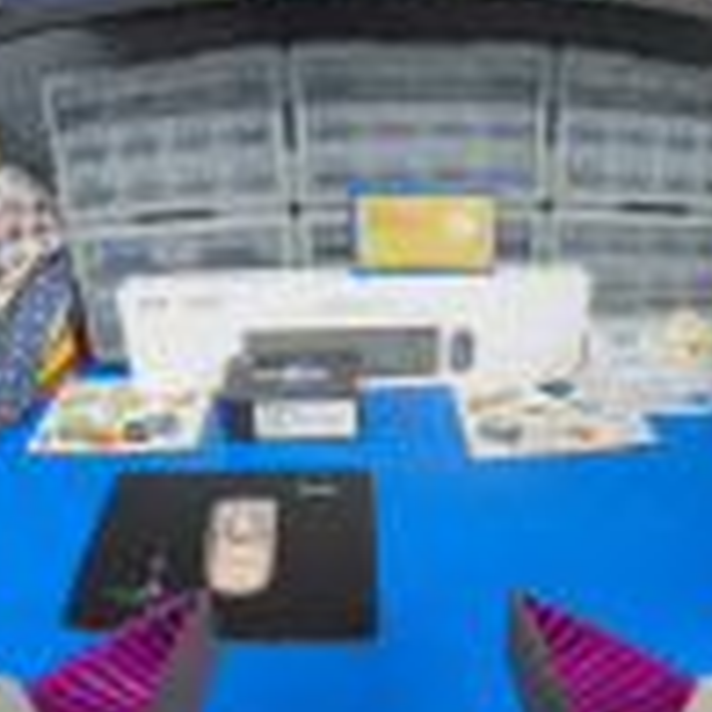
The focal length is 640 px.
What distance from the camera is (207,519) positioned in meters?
0.564

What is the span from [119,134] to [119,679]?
685 millimetres

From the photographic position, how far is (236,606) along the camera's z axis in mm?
474

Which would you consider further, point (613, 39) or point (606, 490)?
point (613, 39)

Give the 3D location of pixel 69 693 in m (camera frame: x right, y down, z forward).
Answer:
(-0.053, 0.063, 0.098)

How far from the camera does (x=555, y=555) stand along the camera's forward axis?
1.668ft

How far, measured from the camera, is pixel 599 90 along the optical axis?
2.079 feet

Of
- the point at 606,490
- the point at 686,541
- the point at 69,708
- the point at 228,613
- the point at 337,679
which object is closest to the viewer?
the point at 69,708

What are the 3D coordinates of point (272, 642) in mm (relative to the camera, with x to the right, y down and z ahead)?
(-63, 218, 447)

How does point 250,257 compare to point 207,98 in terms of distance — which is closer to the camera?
point 207,98

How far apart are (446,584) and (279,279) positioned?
1.220 ft

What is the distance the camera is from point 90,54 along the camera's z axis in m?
0.761

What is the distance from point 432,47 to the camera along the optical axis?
24.14 inches

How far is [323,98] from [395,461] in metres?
0.390

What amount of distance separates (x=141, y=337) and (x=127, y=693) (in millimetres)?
657

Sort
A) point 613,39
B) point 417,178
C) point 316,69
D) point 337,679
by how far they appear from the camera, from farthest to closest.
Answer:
1. point 613,39
2. point 417,178
3. point 316,69
4. point 337,679

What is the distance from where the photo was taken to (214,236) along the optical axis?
72.6 cm

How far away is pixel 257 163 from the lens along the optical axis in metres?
0.686

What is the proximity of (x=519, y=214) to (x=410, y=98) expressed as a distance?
0.185m

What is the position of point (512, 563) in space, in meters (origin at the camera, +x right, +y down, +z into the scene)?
(0.132, 0.174, 0.506)

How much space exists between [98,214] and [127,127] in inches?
4.56

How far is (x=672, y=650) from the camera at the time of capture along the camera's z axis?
0.407 meters

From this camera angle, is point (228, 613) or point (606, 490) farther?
point (606, 490)
